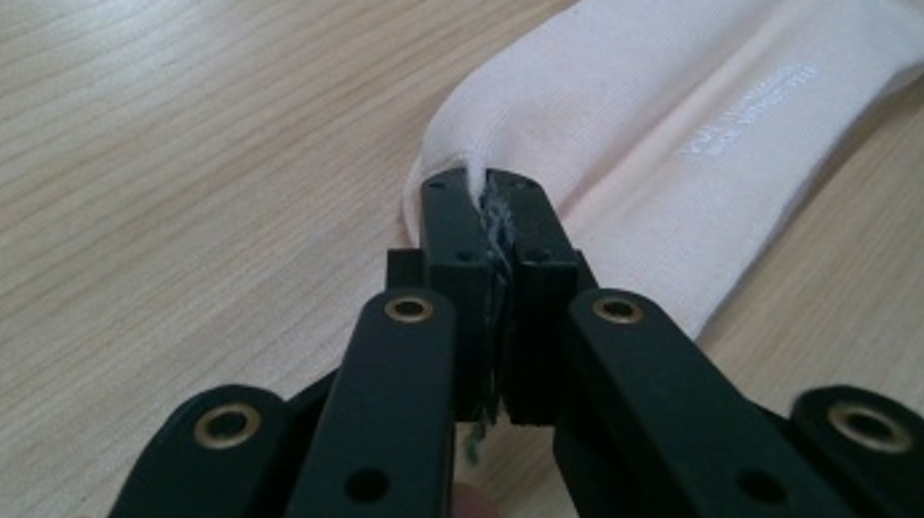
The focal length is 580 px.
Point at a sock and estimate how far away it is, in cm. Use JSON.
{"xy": [671, 102], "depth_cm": 13.1}
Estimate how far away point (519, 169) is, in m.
0.107
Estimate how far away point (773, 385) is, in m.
0.119
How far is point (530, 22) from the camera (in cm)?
17.1
